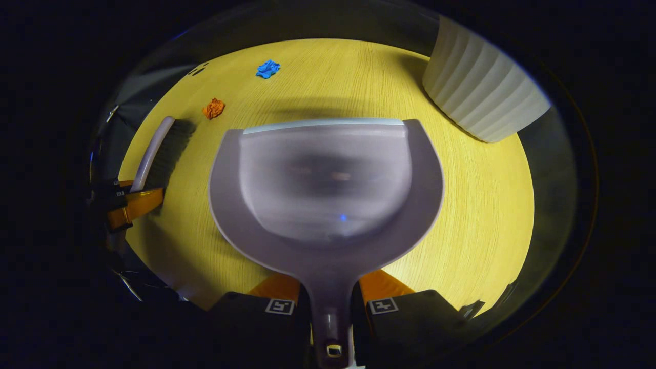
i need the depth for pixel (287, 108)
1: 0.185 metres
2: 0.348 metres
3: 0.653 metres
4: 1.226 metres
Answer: 1
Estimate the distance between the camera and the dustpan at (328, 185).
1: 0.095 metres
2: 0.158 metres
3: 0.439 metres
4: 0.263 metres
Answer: 2
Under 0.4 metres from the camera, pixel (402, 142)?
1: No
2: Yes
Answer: 2
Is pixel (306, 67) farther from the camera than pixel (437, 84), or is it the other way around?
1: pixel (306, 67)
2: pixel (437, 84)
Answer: 1
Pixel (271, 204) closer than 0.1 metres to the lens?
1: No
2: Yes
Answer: 1
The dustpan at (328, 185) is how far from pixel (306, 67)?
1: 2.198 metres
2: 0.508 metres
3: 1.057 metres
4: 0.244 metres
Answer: 4
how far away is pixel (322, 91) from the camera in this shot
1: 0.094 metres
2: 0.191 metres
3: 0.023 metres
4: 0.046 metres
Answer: 2
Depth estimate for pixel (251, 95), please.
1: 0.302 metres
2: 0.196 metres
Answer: 2
